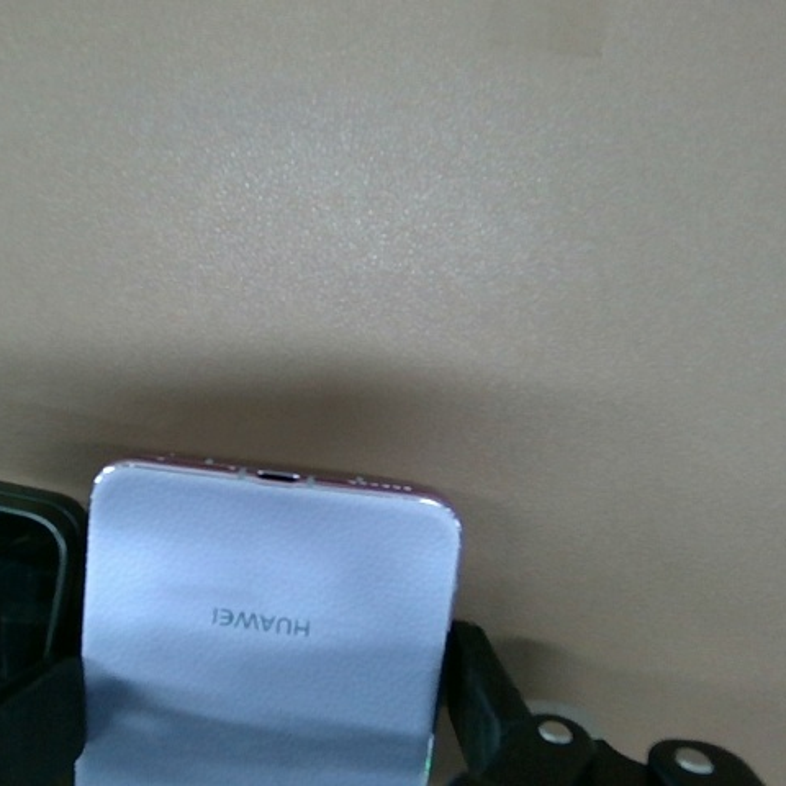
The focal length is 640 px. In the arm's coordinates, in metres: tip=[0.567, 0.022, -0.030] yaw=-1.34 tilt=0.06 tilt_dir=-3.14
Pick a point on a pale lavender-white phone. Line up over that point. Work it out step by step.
Pale lavender-white phone: pixel (274, 614)
Spot straight below the gripper: (263, 640)
Error right in the picture ≈ 0.006 m
Error up in the picture ≈ 0.026 m
Picture right, in the arm's axes = (cos(yaw), sin(yaw)) = (cos(-1.34), sin(-1.34)) = (0.229, -0.973)
Picture up, in the arm's axes = (-sin(yaw), cos(yaw)) = (0.973, 0.229)
Move = error right * picture right + error up * picture up = 0.006 * (0.229, -0.973) + 0.026 * (0.973, 0.229) = (0.027, 0.000) m
Target = tip + move = (0.567, 0.022) + (0.027, 0.000) = (0.594, 0.022) m
Distance to move = sqrt(0.027^2 + 0.000^2) = 0.027 m
Lined up before the move (within 0.02 m)? 0.027 >= 0.02, so no
